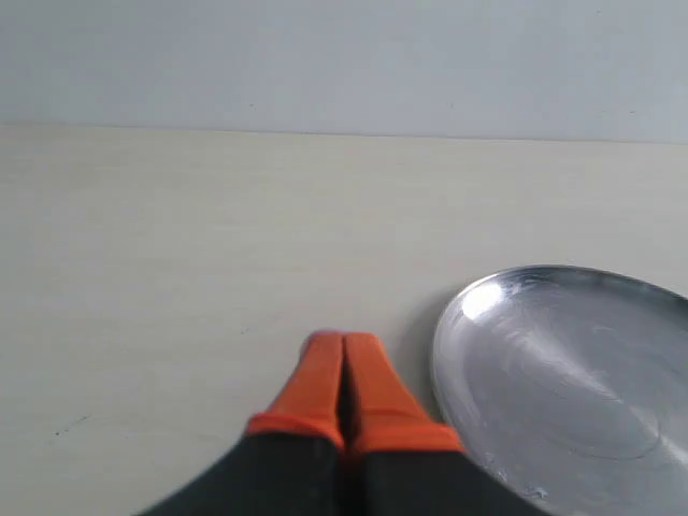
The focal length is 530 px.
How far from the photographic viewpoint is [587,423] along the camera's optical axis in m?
0.316

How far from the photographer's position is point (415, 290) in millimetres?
415

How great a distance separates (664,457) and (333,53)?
1.612 ft

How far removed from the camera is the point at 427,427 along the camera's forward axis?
0.264 ft

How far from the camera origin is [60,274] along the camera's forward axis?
40.5 cm

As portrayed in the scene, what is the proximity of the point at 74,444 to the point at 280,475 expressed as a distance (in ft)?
0.899

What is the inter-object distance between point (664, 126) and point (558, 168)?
8.03 inches

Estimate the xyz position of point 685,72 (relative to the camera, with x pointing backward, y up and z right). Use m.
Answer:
(-0.668, 0.202, 0.429)

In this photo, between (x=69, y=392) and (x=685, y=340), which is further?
(x=685, y=340)

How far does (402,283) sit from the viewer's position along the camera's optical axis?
42.2cm

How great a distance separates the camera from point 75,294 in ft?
1.271

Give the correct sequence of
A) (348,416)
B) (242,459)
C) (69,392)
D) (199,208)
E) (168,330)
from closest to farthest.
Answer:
(242,459) → (348,416) → (69,392) → (168,330) → (199,208)

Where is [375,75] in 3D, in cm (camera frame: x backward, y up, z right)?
(-62.8, 18.7, 4.0)

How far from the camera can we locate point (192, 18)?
0.571 meters

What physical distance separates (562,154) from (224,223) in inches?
16.97

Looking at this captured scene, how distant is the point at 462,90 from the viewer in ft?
2.138

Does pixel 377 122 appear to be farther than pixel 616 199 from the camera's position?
Yes

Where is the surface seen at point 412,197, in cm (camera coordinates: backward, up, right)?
(-54.4, 3.8, 7.2)

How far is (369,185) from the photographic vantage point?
0.558 m

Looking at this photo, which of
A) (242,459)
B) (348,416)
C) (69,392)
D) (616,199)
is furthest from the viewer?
(616,199)

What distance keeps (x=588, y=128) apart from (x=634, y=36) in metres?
0.120
